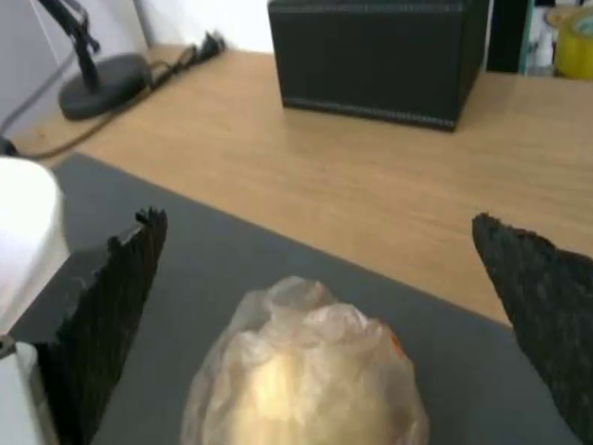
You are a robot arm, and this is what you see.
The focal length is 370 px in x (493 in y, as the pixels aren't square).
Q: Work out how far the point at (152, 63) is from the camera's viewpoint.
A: About 64.7 centimetres.
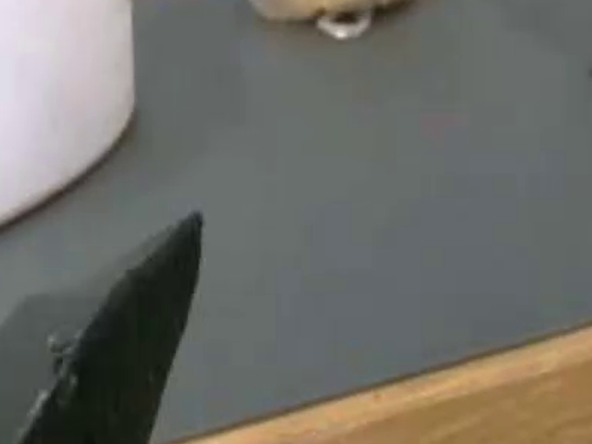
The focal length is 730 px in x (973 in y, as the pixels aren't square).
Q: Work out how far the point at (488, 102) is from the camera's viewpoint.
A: About 31.2 centimetres.
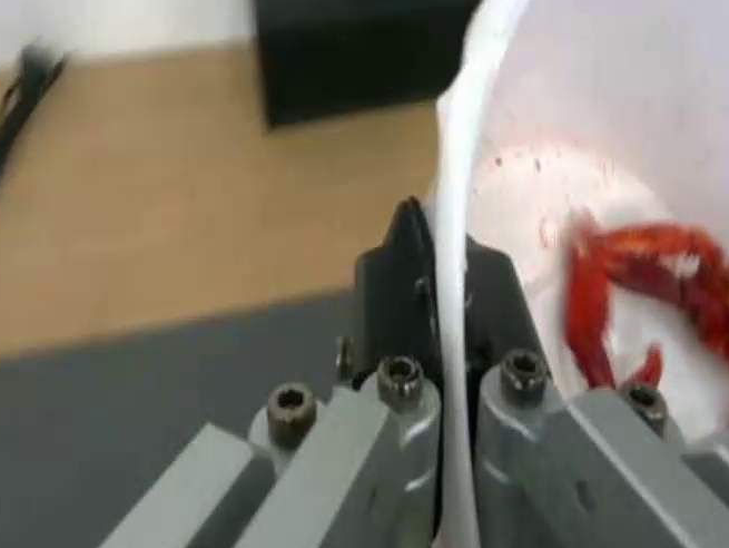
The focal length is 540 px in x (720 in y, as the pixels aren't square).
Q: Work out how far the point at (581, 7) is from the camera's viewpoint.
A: About 17.6 centimetres.
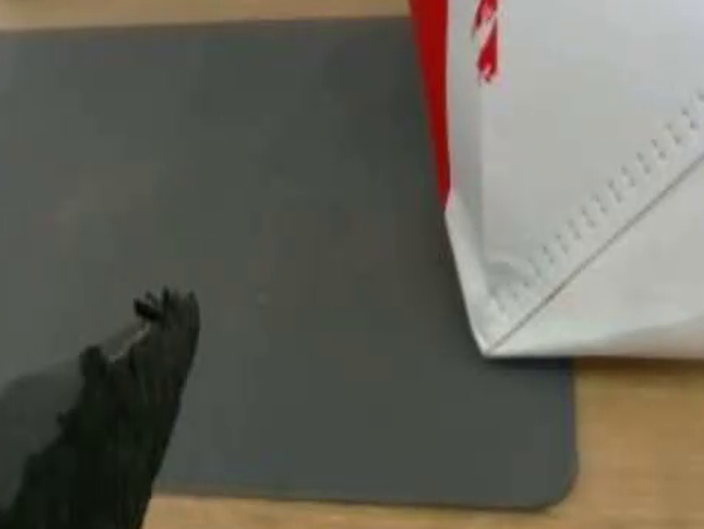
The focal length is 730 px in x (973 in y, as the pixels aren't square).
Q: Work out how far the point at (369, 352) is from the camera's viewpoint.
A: About 28.7 centimetres.
